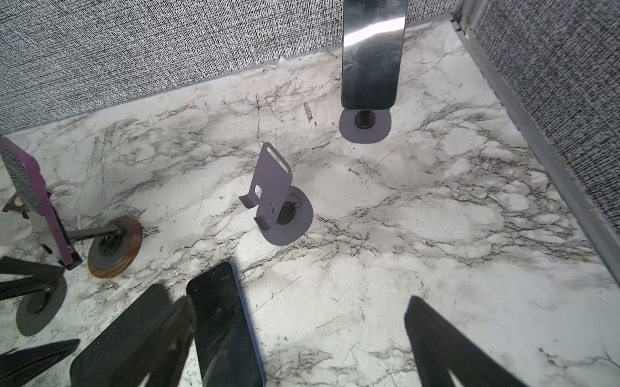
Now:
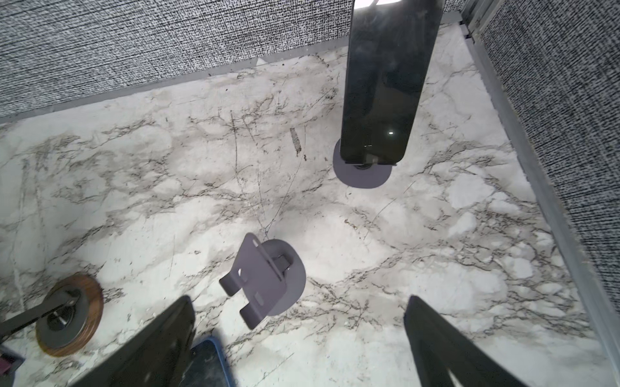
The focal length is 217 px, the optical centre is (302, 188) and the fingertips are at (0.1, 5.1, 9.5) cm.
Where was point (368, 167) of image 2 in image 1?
[370, 127]
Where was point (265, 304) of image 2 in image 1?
[275, 207]
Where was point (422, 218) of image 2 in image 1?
[419, 164]
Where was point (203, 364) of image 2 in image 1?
[220, 282]
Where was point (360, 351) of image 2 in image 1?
[361, 274]
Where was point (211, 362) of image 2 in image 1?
[226, 280]
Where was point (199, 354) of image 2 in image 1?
[217, 274]
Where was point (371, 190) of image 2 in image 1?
[372, 144]
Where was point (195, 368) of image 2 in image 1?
[212, 284]
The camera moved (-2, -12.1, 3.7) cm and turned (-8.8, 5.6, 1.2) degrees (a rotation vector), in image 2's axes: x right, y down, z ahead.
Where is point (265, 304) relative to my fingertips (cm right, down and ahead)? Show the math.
In image 1: (275, 207)
Lens distortion: small
Without the rotation = (275, 207) rotated by (8.8, -5.6, -1.2) degrees = (253, 174)
Disparity in y = 174 - 304 = -130 px
Pixels from centre = 174 - 188 = -14 px
Depth = (focal length × move down - pixels from centre × move ahead) / disparity = (217 × (-12.1) - (-14) × 3.7) / (-130) = (-2625.7 - (-51.8)) / (-130) = -2573.9 / (-130) = 19.8 cm
Right of the camera ≈ -3.3 cm
Down from the camera ≈ 9.9 cm
Offset = (right, down, depth) - fingertips = (-3.3, 9.9, 19.8) - (0.1, 5.1, 9.5) = (-3.4, 4.8, 10.3) cm
Between the fingers? no
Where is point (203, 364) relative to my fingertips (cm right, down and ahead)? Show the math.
In image 1: (220, 282)
Lens distortion: small
Without the rotation = (220, 282) rotated by (8.8, -5.6, -1.2) degrees = (202, 249)
Disparity in y = 249 - 364 = -115 px
Pixels from centre = 249 - 188 = 61 px
Depth = (focal length × move down - pixels from centre × move ahead) / disparity = (217 × (-12.1) - 61 × 3.7) / (-115) = (-2625.7 - 225.7) / (-115) = -2851.4 / (-115) = 24.8 cm
Right of the camera ≈ -11.3 cm
Down from the camera ≈ 18.9 cm
Offset = (right, down, depth) - fingertips = (-11.3, 18.9, 24.8) - (0.1, 5.1, 9.5) = (-11.4, 13.8, 15.3) cm
Between the fingers? no
